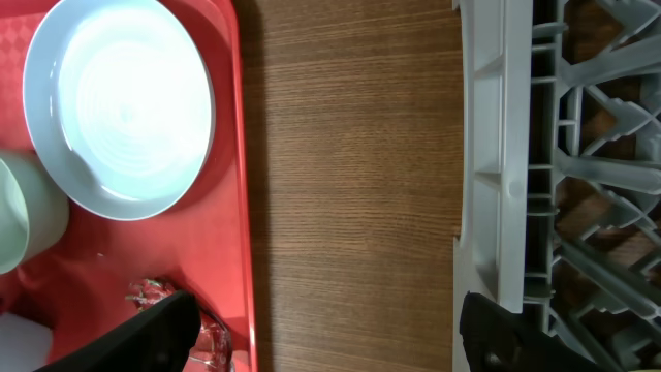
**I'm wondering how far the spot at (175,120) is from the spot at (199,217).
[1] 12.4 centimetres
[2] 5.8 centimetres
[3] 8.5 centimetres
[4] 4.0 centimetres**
[3] 8.5 centimetres

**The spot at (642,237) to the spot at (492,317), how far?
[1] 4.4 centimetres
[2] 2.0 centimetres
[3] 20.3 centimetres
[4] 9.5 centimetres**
[3] 20.3 centimetres

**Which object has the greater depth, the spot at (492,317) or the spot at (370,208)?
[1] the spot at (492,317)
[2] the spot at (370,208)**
[2] the spot at (370,208)

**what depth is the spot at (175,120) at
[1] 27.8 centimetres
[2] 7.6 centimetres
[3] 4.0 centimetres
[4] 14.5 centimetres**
[1] 27.8 centimetres

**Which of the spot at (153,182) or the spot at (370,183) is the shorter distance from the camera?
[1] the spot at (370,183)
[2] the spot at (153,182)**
[1] the spot at (370,183)

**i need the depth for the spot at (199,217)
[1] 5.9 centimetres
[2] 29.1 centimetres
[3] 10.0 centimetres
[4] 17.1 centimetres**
[2] 29.1 centimetres

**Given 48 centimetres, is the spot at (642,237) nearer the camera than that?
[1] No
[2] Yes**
[2] Yes

